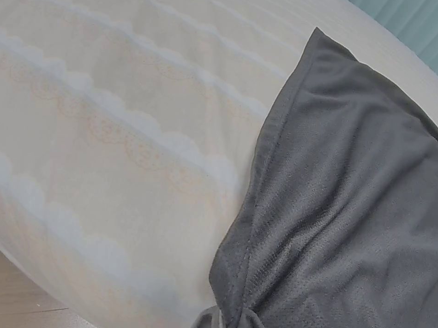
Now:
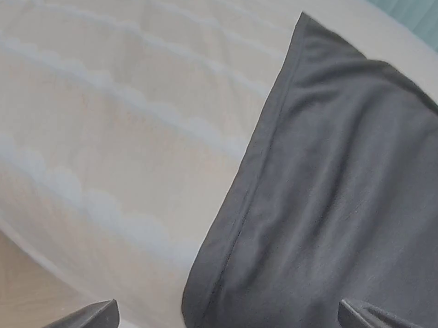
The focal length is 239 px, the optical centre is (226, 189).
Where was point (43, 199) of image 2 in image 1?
[6, 207]
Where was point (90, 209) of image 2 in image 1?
[51, 224]
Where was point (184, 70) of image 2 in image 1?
[172, 78]
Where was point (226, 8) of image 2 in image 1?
[228, 16]
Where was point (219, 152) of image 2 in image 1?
[196, 173]
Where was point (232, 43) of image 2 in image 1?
[229, 53]
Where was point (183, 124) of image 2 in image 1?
[161, 138]
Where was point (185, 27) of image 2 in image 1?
[181, 32]
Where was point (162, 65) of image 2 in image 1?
[149, 71]
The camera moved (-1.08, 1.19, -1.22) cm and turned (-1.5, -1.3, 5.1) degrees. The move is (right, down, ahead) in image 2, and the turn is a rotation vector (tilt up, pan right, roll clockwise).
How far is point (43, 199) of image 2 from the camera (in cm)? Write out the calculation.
In image 1: (6, 207)
Lens distortion: too large to triangulate
Depth by eye ~ 11.7 cm
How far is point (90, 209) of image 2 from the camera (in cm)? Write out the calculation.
In image 1: (51, 224)
Lens distortion: too large to triangulate
Depth by eye ~ 11.9 cm
